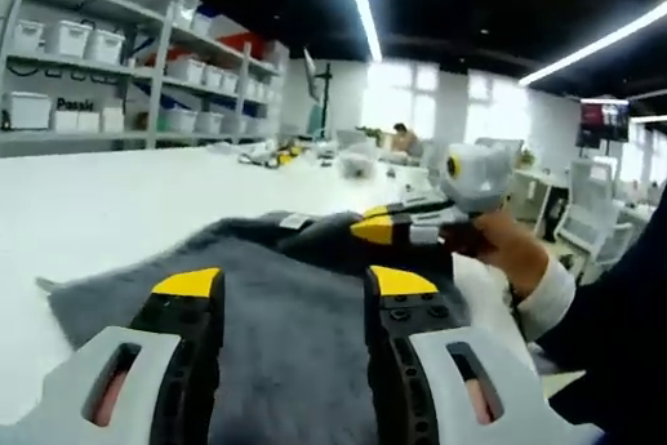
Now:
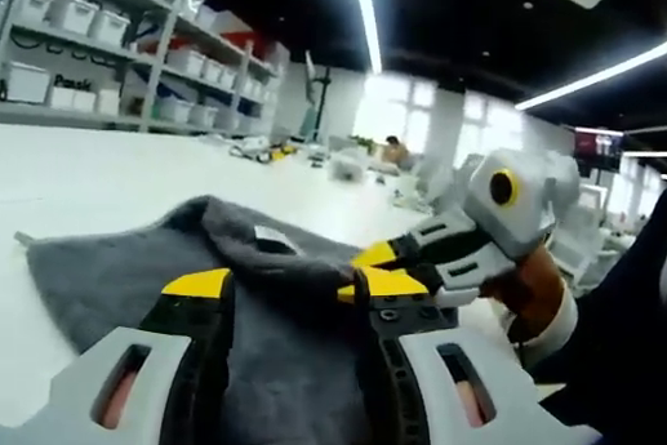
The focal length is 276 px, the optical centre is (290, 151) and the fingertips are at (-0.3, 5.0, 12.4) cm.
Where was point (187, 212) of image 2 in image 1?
[204, 237]
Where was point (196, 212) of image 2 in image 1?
[213, 236]
